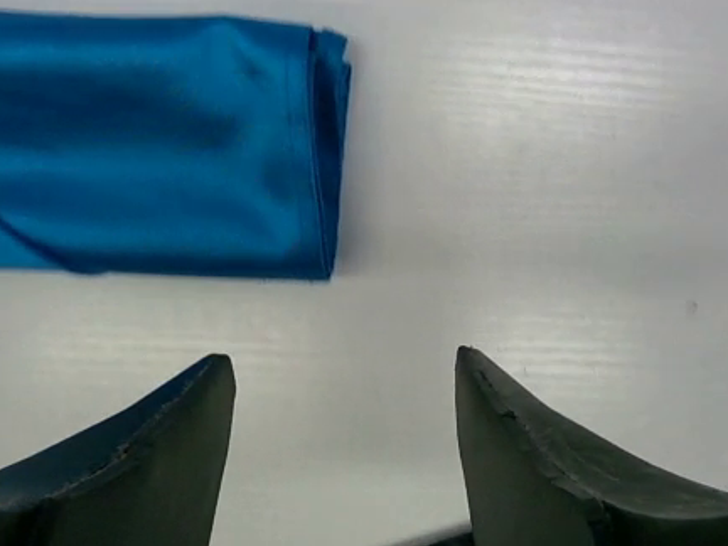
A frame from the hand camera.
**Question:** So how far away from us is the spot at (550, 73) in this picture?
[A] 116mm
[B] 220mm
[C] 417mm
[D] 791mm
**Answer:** B

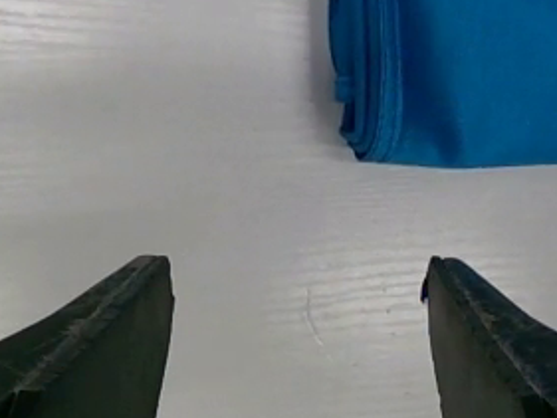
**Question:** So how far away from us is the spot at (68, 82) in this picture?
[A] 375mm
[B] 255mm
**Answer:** B

